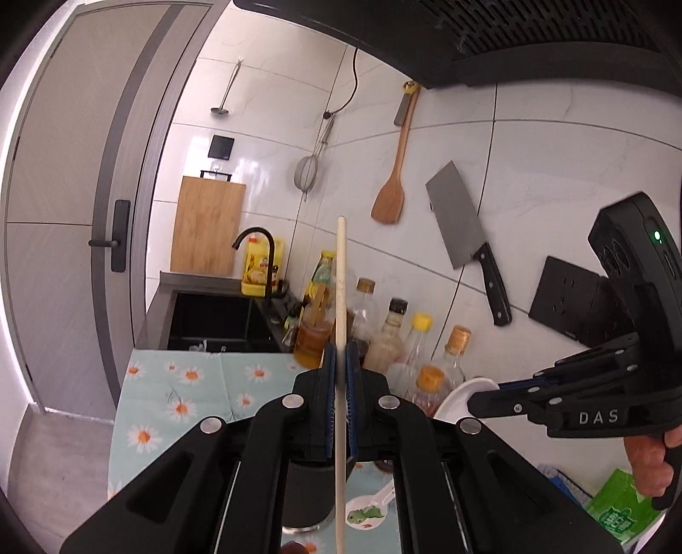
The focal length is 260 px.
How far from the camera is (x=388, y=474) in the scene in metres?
0.349

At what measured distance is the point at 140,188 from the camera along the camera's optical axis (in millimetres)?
715

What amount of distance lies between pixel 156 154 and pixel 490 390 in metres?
1.113

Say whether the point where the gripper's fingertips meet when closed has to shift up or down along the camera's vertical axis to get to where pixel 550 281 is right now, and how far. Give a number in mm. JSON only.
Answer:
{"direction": "up", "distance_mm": 41}

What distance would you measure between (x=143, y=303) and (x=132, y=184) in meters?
0.481

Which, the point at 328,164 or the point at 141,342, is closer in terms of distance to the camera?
the point at 141,342

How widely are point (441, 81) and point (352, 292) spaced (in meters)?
0.510

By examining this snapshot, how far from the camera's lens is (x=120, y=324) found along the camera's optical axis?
32.42 inches

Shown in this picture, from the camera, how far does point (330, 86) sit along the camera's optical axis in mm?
915

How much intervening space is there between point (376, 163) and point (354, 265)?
276 mm

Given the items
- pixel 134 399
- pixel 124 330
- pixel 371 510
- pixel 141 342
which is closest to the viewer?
pixel 371 510

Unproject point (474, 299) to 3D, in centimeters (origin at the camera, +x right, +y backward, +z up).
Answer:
(21.0, -38.4, -2.3)

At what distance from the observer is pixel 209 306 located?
2.988 ft

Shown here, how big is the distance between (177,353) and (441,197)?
652mm

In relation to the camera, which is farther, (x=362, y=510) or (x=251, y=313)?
(x=251, y=313)

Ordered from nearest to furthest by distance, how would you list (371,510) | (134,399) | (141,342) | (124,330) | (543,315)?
(371,510) → (543,315) → (134,399) → (141,342) → (124,330)

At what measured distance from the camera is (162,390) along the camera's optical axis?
0.389 meters

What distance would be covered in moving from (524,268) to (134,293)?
122.3cm

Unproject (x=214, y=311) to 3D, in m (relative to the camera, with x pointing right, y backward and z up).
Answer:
(-0.495, -0.926, -0.100)

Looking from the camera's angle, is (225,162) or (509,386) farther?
(225,162)

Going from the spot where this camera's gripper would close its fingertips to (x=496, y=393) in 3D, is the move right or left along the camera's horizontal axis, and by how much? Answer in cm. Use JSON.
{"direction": "right", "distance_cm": 9.8}

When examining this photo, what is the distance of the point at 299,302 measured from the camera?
2.797 ft

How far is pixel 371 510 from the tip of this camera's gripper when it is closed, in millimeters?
121

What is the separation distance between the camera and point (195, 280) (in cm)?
91.2

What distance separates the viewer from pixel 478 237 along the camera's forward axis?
36.7 cm

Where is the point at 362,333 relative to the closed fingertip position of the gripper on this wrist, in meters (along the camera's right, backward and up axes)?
(0.040, -0.382, -0.061)

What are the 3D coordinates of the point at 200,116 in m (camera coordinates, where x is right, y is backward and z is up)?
(-0.534, -0.728, 0.632)
